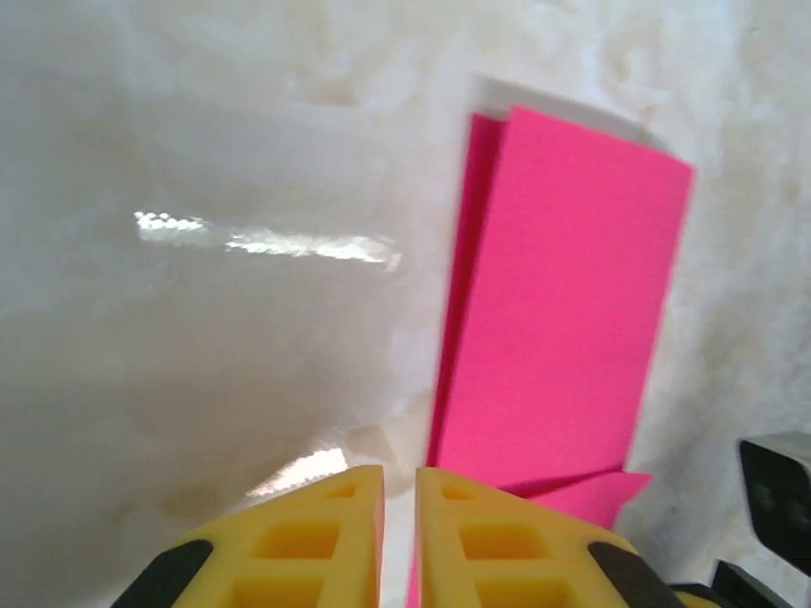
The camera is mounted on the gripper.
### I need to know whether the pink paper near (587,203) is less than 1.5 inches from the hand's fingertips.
no

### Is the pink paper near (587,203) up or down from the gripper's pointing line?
up

